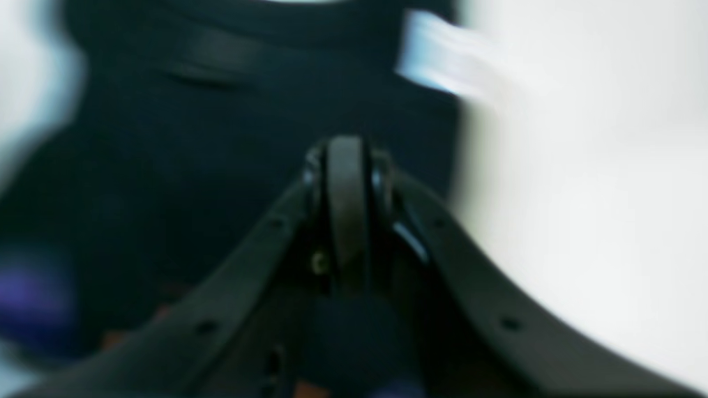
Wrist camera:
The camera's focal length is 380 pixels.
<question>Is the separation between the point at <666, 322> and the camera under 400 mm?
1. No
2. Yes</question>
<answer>2</answer>
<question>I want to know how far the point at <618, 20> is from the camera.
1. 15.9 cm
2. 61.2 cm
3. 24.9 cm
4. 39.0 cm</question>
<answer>3</answer>
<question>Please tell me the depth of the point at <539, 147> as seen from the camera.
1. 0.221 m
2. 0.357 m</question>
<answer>1</answer>
